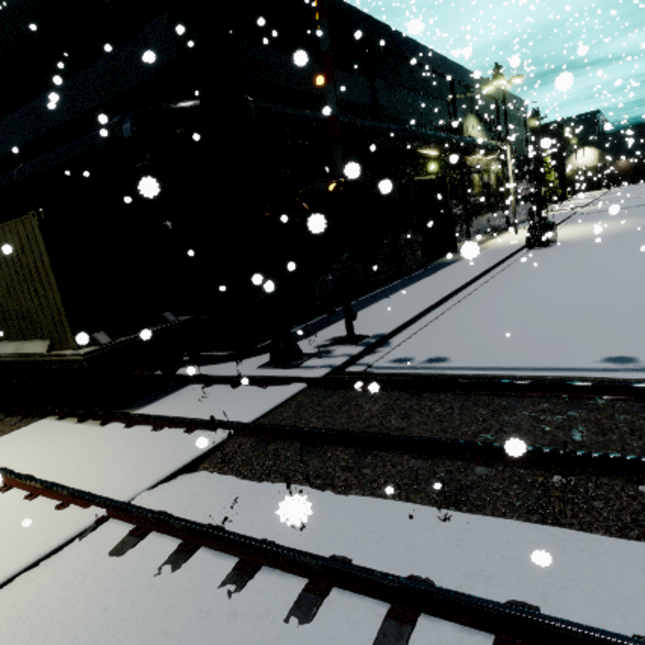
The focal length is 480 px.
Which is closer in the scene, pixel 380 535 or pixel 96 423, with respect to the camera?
pixel 380 535

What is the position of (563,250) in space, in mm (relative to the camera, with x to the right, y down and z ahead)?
(11655, -3386, 23584)

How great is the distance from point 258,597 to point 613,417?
5.00 metres

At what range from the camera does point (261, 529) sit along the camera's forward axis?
5036 mm

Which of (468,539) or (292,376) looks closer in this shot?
(468,539)

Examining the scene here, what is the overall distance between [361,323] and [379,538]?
988 centimetres

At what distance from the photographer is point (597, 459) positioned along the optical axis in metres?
5.06

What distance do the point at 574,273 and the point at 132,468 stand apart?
632 inches

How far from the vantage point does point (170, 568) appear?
15.3ft

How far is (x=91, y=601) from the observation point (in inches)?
172

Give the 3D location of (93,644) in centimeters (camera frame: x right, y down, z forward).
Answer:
(-189, 266, 387)

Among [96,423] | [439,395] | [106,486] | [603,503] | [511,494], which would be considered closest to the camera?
[603,503]

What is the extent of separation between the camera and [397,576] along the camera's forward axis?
375cm

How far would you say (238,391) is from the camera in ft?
32.3

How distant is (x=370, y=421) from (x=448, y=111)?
26977 mm

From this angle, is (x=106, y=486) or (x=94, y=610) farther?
(x=106, y=486)

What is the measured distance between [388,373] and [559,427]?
3.97 m

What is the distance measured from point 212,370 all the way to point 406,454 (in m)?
6.92

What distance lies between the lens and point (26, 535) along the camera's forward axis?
5.66 meters

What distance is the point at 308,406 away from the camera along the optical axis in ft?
27.7

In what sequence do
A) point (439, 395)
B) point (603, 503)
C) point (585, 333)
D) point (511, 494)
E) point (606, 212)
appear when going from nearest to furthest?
point (603, 503), point (511, 494), point (439, 395), point (585, 333), point (606, 212)

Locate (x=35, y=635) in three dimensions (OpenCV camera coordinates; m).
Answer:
(-2.49, 2.73, 4.09)

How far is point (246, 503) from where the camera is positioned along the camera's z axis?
18.5 feet
